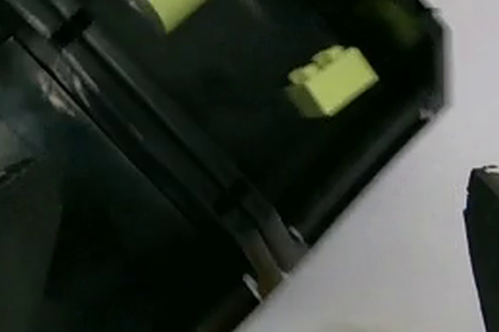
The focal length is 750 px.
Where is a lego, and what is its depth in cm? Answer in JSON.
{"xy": [329, 83], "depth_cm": 35.9}
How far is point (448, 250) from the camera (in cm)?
40.7
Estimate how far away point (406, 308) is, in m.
0.397
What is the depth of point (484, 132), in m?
0.420
